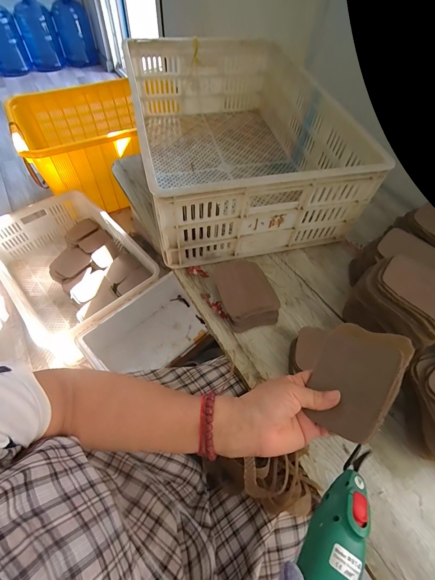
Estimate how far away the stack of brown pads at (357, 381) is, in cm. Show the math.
Edge pixels: (390, 334), (348, 440)
True span ≈ 13.0 cm
Apparent span = √((390 − 348)² + (440 − 334)²) = 114 px
Focal length ≈ 280 px
Depth = focal length × true span / apparent span = 280 × 13.0 / 114 = 31.9 cm
